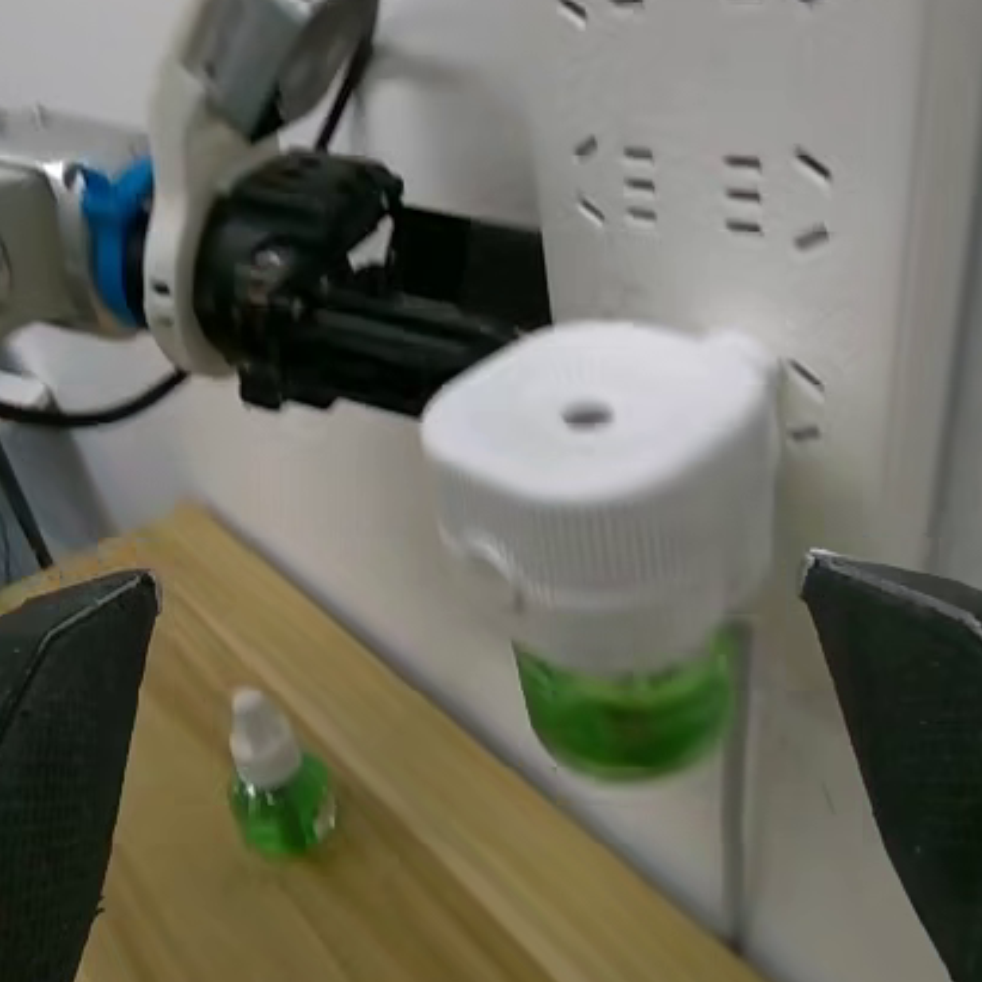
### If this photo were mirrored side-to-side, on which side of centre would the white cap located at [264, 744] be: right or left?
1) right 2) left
1) right

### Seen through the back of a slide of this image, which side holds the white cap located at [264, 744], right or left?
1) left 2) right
2) right

